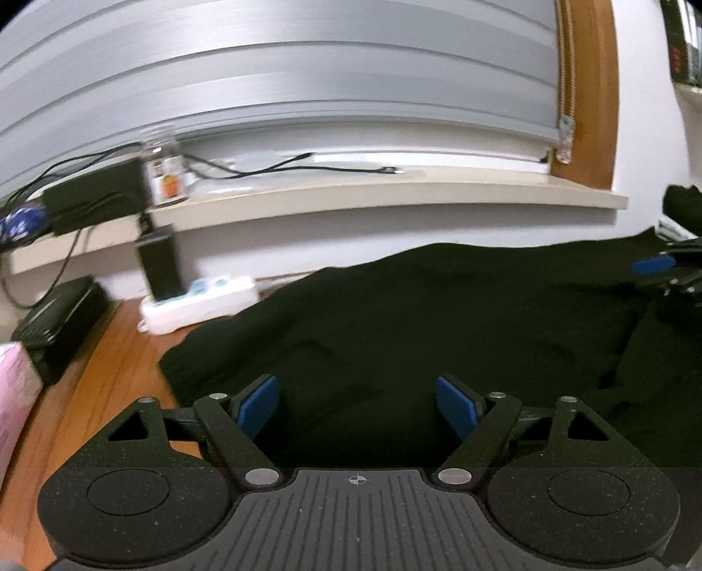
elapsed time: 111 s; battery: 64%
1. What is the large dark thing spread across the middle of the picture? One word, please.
Cloth
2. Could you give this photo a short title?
Dark cloth beneath a window
3. Which is closest to the camera between the beige sill @ (x=395, y=193) and the jar @ (x=165, y=167)?
the jar
4. Could you estimate how far the surface at (x=180, y=320) is from the camera?
approx. 293 millimetres
5. dist the jar @ (x=165, y=167) to the black adapter @ (x=160, y=264)?
approx. 100 millimetres
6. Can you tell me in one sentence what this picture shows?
A gripper with blue-tipped fingers is in front of a dark cloth on a wooden surface, with a power strip, cables and a sill under a covered window behind it.
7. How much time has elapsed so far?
The elapsed time is 111 seconds.
